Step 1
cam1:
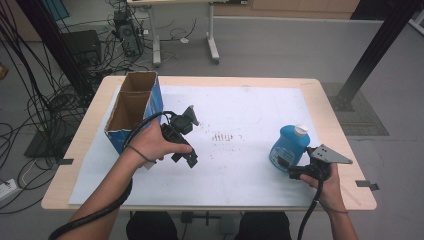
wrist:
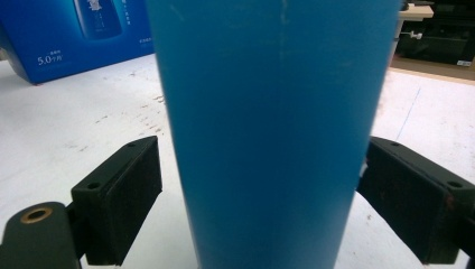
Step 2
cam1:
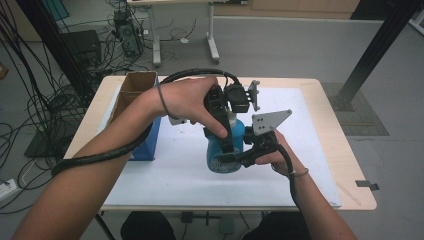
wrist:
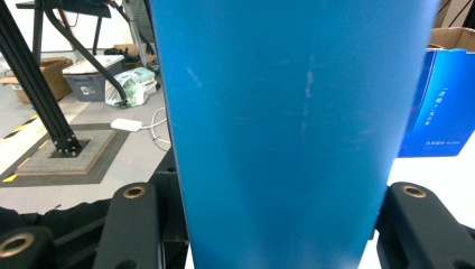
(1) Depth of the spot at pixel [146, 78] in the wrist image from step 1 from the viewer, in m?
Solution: Somewhere near 0.370m.
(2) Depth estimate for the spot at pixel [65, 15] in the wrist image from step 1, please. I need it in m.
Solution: Roughly 0.362m from the viewpoint.
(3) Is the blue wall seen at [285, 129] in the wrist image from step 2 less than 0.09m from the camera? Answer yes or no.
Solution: Yes
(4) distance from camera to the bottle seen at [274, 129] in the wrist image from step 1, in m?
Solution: Close to 0.038m.
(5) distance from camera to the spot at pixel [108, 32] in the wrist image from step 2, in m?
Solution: The spot at pixel [108, 32] in the wrist image from step 2 sits about 3.461m away.
